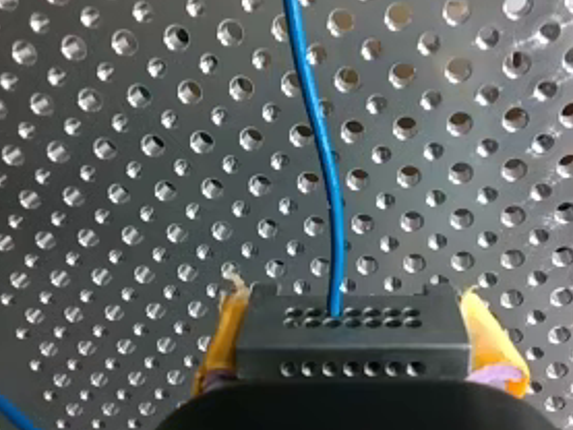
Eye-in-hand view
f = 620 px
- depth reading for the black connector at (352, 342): 10.6 centimetres
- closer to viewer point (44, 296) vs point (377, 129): Point (377, 129)
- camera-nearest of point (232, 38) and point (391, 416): Point (391, 416)
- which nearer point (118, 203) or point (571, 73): Point (571, 73)
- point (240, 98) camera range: 24.0 centimetres
